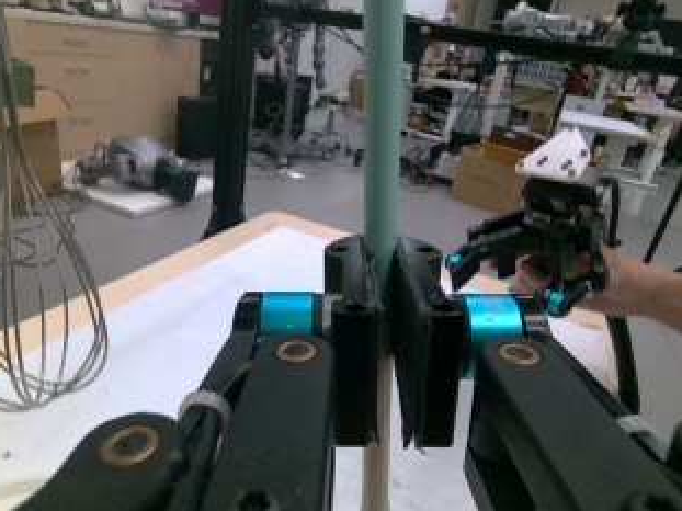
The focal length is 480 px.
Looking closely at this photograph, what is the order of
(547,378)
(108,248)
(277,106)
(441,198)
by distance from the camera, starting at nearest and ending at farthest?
(547,378), (108,248), (441,198), (277,106)

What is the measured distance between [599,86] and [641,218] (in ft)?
4.895

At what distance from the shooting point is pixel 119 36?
2.827m

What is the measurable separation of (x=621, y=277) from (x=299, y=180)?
2.912 m

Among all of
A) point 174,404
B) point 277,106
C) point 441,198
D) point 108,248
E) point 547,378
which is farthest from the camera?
point 277,106

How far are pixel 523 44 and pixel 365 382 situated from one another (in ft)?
3.996

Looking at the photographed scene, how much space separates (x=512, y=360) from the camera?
0.069m

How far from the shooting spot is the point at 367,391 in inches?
3.21

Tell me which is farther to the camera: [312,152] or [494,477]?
[312,152]

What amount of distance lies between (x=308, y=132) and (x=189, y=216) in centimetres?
200.6

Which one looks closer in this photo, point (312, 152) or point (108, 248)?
point (108, 248)

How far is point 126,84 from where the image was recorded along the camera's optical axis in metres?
2.957

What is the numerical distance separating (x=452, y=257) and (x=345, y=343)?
0.371m

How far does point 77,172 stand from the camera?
2530mm

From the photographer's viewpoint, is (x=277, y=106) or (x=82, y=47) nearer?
(x=82, y=47)

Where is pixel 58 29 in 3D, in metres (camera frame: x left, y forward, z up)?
(1.508, 2.479, 1.204)

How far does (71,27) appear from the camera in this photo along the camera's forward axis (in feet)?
8.339

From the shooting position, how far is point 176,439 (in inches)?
2.14

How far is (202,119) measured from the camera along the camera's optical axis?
325.8 centimetres

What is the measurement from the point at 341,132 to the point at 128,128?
204.7 centimetres

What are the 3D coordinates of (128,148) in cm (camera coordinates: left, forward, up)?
(112.6, 248.4, 56.9)

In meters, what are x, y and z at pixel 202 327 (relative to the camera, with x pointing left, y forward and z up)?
(0.148, 0.505, -0.077)

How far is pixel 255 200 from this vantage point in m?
2.767
